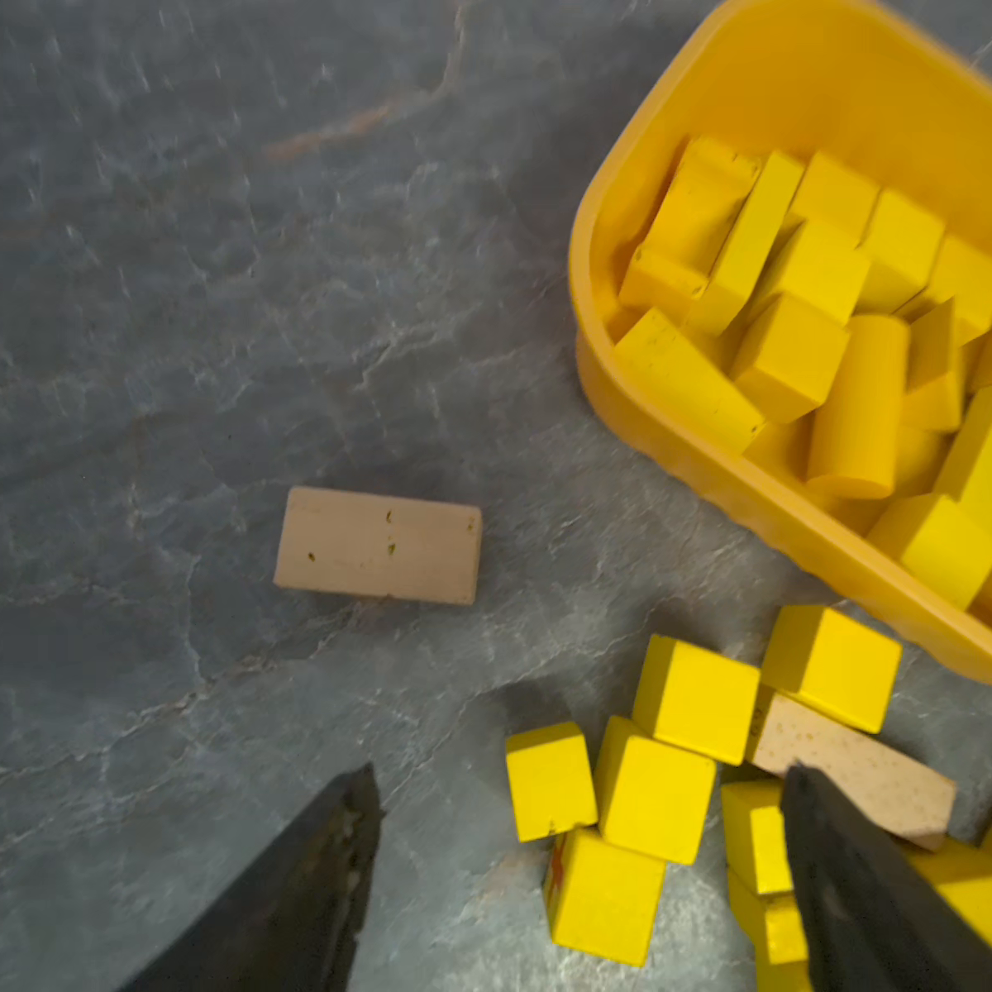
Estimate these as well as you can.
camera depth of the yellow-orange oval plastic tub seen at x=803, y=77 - 206 millimeters
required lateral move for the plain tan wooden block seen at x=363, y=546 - Left
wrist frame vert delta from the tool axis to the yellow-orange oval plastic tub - Up by 122 millimeters
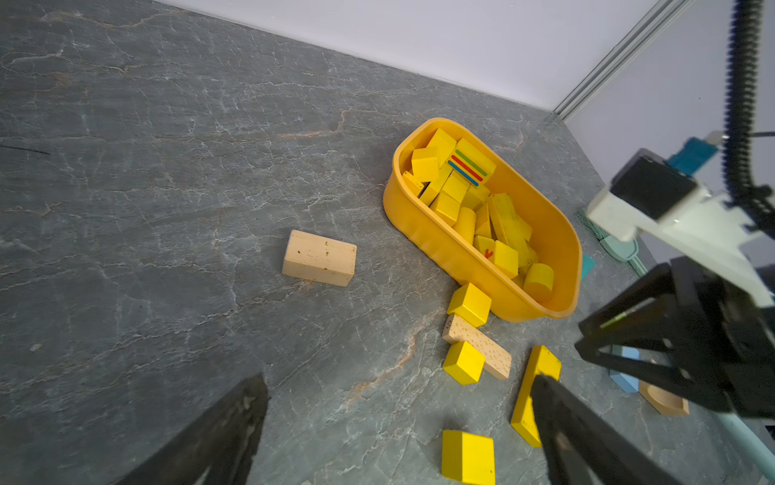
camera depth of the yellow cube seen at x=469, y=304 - 274 millimeters
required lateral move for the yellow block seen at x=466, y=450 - Right
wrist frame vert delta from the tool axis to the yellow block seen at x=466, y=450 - Down by 143 millimeters
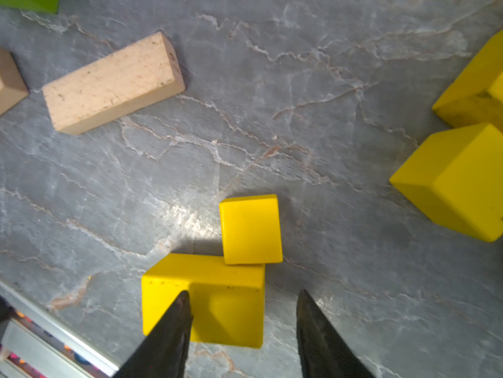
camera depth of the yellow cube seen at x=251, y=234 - 104 millimeters
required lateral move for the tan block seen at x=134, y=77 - Left
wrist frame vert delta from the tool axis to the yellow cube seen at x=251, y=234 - Up by 21 millimeters
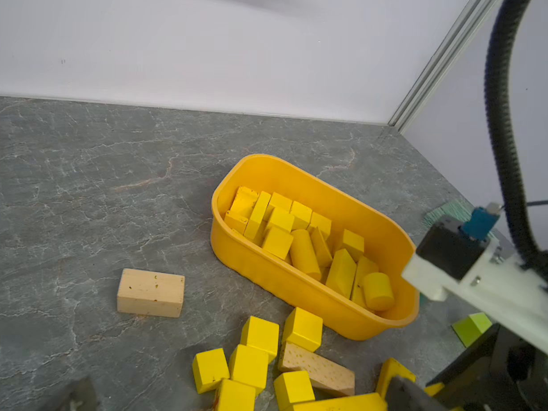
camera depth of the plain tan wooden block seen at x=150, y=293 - 279 millimeters
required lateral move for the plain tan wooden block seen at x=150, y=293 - Left
